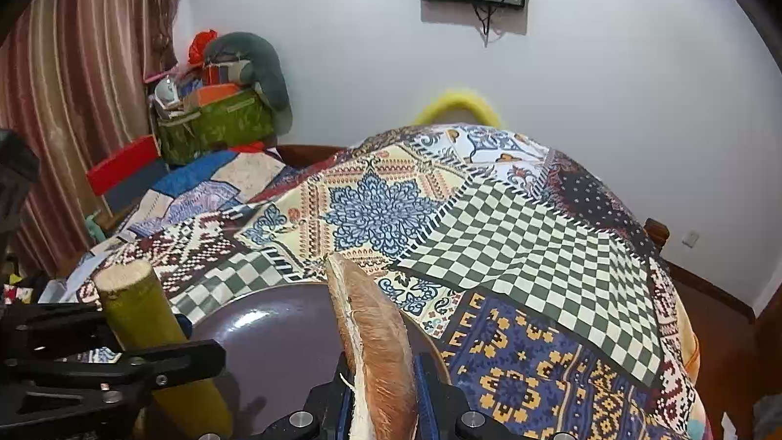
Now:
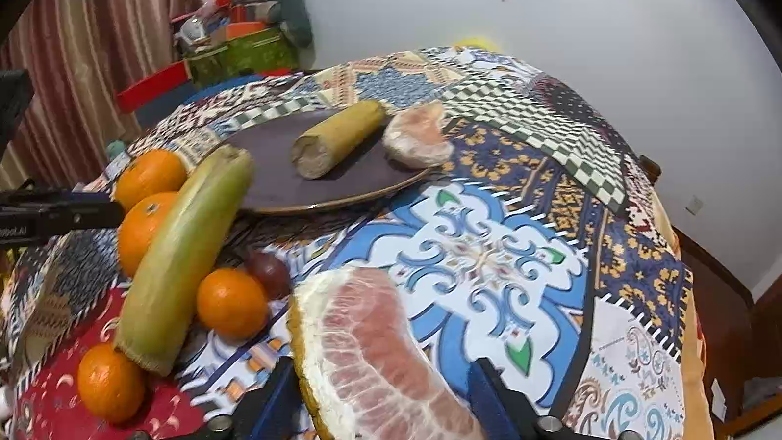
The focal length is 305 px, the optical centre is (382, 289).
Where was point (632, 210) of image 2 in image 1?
[666, 376]
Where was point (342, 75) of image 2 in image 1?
[312, 196]
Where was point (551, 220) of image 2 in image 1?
out of view
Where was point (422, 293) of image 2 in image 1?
out of view
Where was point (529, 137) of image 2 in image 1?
[561, 311]
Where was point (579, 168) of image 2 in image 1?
[616, 343]
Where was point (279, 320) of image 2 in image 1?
out of view
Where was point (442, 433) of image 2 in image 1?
out of view
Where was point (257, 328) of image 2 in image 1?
out of view
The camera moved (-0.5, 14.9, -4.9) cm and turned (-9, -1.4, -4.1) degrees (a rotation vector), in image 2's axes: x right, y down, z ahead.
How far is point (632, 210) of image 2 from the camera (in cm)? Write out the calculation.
Same point in image 1: (666, 376)
Lens distortion: too large to triangulate
Estimated depth ≈ 22.5 cm
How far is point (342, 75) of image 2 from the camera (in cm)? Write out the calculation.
Same point in image 1: (312, 196)
Lens distortion: too large to triangulate
Estimated depth ≈ 35.8 cm
